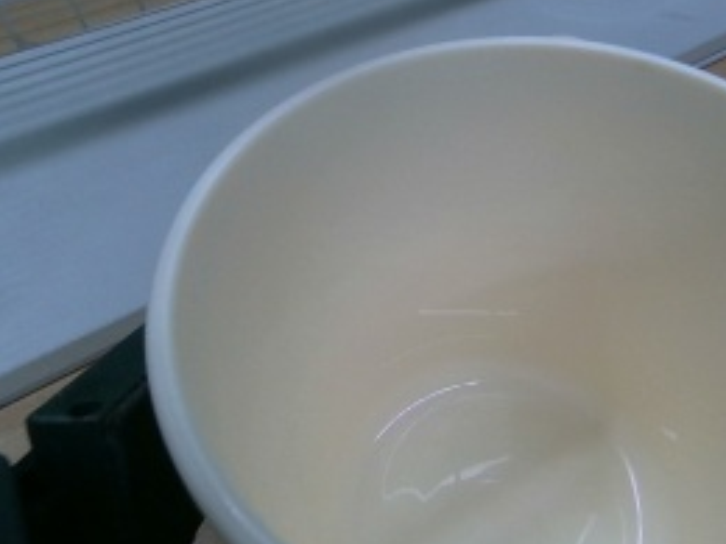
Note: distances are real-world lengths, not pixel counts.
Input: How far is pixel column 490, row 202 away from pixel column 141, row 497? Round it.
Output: ~0.07 m
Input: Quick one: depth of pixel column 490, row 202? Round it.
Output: 0.11 m or so.
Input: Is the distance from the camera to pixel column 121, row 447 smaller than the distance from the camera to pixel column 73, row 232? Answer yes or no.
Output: yes
